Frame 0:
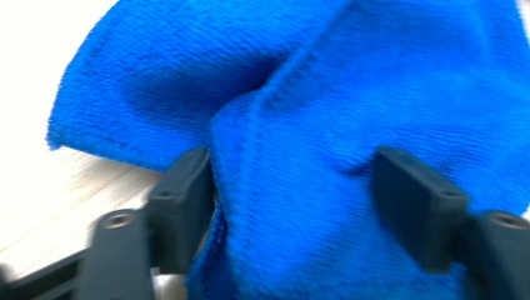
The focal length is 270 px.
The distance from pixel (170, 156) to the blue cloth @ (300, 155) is 4.2 centimetres.
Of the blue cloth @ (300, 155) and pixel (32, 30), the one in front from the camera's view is the blue cloth @ (300, 155).
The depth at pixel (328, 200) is 8.6 centimetres.
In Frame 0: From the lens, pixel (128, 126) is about 8.4 centimetres away.
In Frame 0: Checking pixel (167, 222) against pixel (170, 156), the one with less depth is pixel (167, 222).
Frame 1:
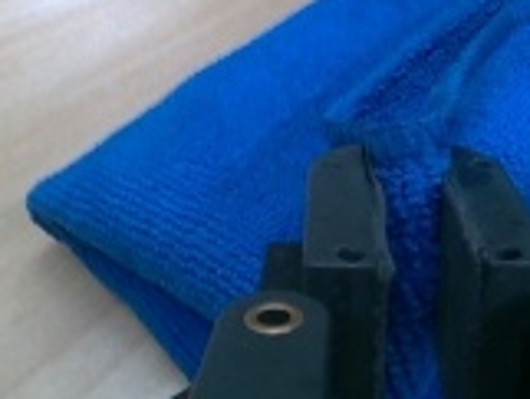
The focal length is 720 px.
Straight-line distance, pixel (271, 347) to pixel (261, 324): 0.4 centimetres.
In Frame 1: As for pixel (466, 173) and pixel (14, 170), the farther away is pixel (14, 170).
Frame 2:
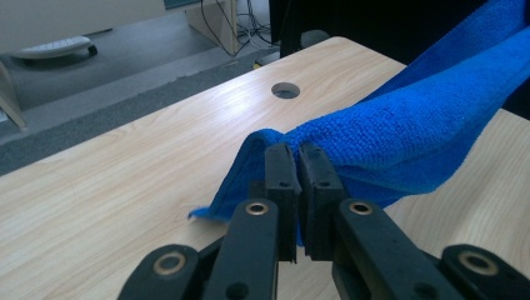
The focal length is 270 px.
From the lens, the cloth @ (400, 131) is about 13.0 centimetres away.
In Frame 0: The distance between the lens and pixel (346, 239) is 8.2 centimetres.
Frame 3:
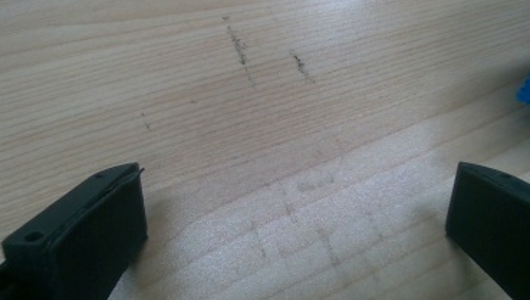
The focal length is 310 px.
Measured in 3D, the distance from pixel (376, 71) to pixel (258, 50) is 4.8 centimetres.
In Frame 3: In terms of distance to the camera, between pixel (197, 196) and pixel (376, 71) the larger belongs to pixel (376, 71).
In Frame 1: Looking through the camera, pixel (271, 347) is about 6.7 centimetres away.
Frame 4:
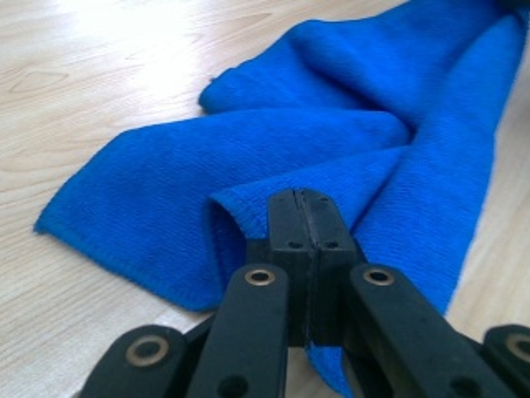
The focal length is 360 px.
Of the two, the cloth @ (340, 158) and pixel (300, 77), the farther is pixel (300, 77).
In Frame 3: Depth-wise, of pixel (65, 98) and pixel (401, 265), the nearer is pixel (401, 265).
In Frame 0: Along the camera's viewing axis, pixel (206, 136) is 8.8 centimetres out.
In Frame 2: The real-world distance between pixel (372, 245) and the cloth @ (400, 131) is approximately 8.9 centimetres.
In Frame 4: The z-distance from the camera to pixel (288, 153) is 17.4 centimetres.
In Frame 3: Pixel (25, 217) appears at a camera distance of 9.8 centimetres.
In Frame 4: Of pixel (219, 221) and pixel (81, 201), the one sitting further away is pixel (81, 201).
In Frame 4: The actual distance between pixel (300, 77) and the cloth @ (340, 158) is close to 8.2 centimetres.
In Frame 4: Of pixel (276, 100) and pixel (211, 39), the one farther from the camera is pixel (211, 39).
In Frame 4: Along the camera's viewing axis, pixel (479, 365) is 4.9 centimetres out.
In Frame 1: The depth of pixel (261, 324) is 7.1 centimetres.
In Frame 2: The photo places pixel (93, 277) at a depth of 25.4 centimetres.
